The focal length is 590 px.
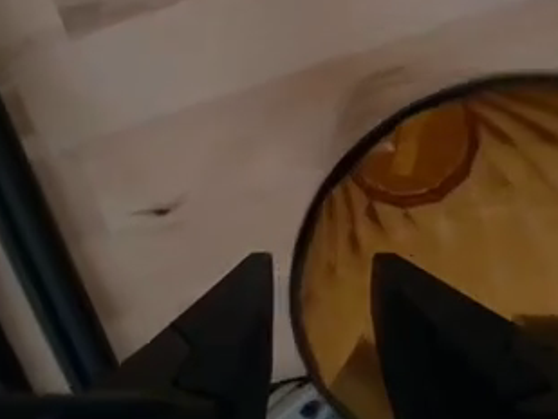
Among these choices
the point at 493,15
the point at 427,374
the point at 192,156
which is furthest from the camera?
the point at 192,156

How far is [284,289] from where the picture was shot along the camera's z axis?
300mm

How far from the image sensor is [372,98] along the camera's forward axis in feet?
0.871

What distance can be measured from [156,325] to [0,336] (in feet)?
0.283

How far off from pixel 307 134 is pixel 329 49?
40 millimetres

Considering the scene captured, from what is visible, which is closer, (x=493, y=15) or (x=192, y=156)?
(x=493, y=15)

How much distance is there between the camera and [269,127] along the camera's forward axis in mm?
273

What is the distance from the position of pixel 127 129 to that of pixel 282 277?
4.18 inches

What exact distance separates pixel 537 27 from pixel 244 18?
12.8 centimetres

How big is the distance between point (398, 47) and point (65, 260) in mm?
194

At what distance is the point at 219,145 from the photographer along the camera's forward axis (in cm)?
27.8

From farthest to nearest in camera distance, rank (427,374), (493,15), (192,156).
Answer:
(192,156), (493,15), (427,374)

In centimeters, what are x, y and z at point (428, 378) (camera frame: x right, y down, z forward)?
(1.9, 2.2, 7.7)

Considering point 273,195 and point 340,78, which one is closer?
point 340,78

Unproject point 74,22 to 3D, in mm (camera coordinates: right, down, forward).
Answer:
(-94, -86, 264)

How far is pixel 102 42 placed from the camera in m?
0.266

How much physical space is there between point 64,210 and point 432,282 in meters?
0.244

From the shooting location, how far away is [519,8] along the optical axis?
24.9 centimetres

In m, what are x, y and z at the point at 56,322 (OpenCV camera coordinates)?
(-0.114, 0.058, 0.300)

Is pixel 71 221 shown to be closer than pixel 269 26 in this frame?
No

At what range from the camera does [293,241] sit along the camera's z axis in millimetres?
292

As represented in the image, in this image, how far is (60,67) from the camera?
27.2 cm

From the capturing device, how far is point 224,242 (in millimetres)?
294
